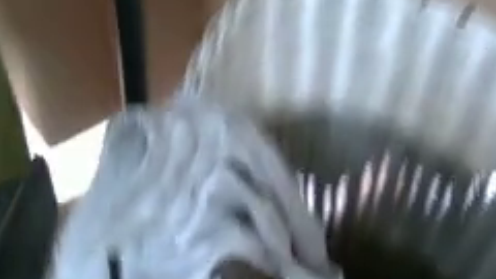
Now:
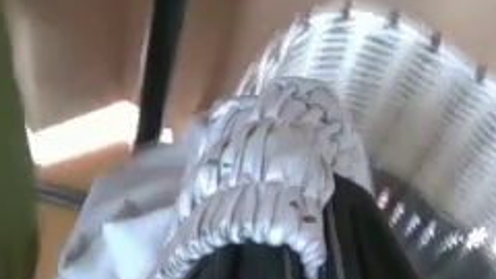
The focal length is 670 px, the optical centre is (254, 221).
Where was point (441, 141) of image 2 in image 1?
[408, 76]
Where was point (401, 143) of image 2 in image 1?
[375, 90]
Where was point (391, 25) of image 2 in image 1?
out of view
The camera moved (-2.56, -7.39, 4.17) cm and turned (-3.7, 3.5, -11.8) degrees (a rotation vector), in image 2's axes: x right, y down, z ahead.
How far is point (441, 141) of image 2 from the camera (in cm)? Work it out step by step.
Match in image 1: (408, 76)
Lens distortion: small
Without the rotation = (408, 76) rotated by (3.7, -3.5, 11.8) degrees = (398, 63)
Parallax in y = 63 - 141 = -78 px
Pixels from centre = 63 - 221 = -158 px
Depth = (focal length * move down - pixels from centre * move ahead) / parallax = (670 * (-7.39) - (-158) * 4.17) / (-78) = (-4951.3 - (-658.86)) / (-78) = -4292.44 / (-78) = 55.0 cm
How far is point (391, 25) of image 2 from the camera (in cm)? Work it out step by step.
Match in image 1: out of view, so can't triangulate
Depth by eye ≈ 48.7 cm
